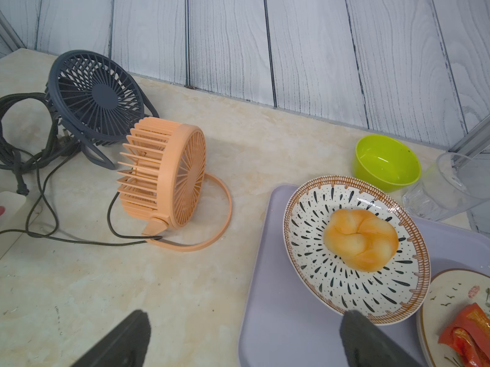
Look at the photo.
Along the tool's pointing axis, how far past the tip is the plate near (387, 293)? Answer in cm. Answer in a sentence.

The fingertips would draw level with the plate near (387, 293) after a forward move of 12.6 cm.

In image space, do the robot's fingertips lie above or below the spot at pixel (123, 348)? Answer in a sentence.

In the image, the robot's fingertips are above the spot at pixel (123, 348).

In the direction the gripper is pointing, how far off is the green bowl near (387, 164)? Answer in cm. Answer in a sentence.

Counting only the direction the gripper points, the green bowl near (387, 164) is ahead of the jaw tips by 32.1 cm.

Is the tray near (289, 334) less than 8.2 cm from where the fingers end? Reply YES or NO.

NO.

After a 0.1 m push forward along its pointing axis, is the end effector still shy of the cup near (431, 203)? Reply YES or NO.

YES.

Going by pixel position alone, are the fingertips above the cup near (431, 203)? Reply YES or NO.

NO.

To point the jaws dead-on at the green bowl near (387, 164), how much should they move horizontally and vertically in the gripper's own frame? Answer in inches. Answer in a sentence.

It's 10.6 in right and 1.6 in down in the gripper's frame.

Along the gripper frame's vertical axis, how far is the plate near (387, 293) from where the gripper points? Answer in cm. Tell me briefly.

It's 13.7 cm down.

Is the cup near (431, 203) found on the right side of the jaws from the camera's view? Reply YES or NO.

YES.

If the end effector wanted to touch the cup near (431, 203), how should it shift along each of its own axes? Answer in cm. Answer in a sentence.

The gripper should go 28.3 cm right, 6.3 cm down and 21.9 cm forward.

